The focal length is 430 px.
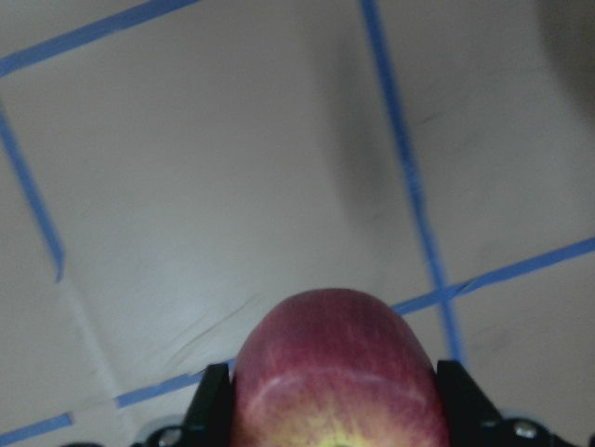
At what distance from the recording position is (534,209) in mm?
296

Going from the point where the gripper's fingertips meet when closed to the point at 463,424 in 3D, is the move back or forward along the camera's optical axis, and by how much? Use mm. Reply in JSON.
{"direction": "back", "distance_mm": 38}

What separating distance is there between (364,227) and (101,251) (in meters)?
0.180

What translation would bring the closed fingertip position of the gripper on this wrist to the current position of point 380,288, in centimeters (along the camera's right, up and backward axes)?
(4.6, 1.2, -14.5)

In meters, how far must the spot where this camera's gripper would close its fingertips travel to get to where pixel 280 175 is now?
0.157

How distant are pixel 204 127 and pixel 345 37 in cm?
10.5

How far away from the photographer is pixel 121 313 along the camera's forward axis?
0.999ft

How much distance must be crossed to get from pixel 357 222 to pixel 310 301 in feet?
0.480

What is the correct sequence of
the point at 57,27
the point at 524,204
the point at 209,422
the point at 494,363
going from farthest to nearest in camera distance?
the point at 494,363 → the point at 524,204 → the point at 57,27 → the point at 209,422

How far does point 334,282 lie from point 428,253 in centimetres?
6.8

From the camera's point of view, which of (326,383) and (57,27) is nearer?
(326,383)

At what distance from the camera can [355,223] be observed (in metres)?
0.295

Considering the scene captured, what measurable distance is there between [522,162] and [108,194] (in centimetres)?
27.7

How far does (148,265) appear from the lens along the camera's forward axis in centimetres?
29.8

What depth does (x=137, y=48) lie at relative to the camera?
26.8 centimetres

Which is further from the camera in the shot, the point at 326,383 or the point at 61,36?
the point at 61,36

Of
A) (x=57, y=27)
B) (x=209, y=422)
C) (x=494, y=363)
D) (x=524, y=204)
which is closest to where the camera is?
(x=209, y=422)

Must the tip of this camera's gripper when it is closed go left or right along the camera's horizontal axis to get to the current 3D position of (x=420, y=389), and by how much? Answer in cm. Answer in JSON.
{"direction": "right", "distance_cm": 2.4}

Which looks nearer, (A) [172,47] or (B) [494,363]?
(A) [172,47]

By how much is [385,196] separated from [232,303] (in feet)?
0.423

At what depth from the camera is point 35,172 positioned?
11.12 inches

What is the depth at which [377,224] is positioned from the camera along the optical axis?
29.5 cm

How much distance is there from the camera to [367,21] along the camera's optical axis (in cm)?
26.8

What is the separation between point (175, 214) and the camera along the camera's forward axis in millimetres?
291

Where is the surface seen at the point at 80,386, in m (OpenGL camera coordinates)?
(-0.160, -0.119, -0.315)

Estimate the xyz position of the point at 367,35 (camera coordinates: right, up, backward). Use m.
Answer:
(0.043, 0.117, -0.269)

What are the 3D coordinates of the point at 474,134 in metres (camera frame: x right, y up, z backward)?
(0.115, 0.058, -0.284)
